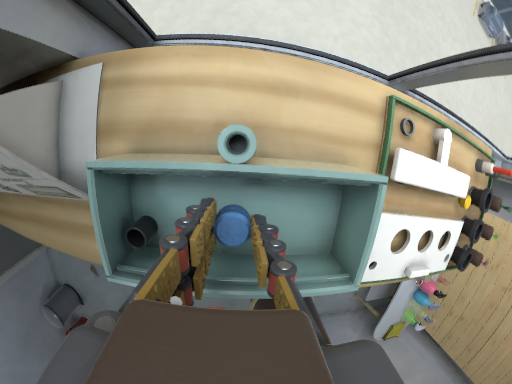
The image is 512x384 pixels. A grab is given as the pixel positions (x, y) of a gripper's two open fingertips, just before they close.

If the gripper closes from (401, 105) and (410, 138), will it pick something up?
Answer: No

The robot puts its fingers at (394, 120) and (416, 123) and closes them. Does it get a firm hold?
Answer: Yes

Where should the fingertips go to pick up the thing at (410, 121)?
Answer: [[397, 118], [414, 135]]

